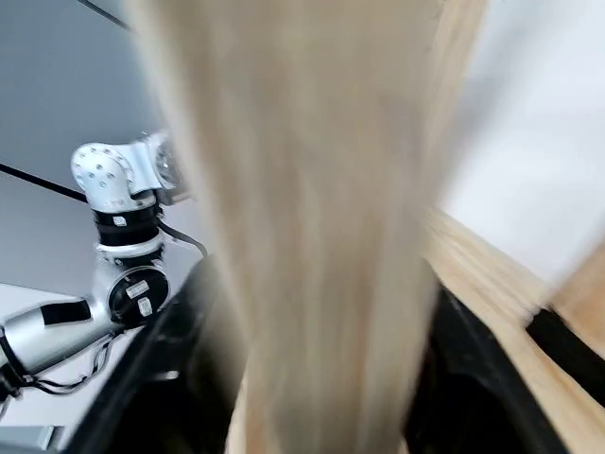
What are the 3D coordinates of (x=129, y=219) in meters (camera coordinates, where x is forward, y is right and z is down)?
(0.306, -0.191, -0.018)

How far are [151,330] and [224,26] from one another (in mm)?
65

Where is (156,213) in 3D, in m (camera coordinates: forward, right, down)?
(0.326, -0.173, -0.027)

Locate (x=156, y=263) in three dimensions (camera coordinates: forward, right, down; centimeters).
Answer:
(32.9, -17.4, 3.0)

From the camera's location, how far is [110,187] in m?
0.286

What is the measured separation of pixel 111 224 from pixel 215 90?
1.009 feet

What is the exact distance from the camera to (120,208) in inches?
11.70

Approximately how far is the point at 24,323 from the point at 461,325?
0.392m

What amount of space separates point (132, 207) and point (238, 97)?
0.294 m

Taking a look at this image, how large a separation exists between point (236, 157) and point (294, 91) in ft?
0.063

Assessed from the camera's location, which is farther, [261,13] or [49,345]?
[49,345]

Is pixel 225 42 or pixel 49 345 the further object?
pixel 49 345

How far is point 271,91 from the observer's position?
0.062 m

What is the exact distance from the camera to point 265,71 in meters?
0.061

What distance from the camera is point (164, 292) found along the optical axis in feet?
1.071

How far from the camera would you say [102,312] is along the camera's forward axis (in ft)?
1.003

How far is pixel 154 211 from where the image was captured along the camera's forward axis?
12.65 inches

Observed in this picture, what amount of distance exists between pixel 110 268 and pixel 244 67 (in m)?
0.331

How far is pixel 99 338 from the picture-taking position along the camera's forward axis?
30.7 cm

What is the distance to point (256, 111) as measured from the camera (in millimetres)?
62
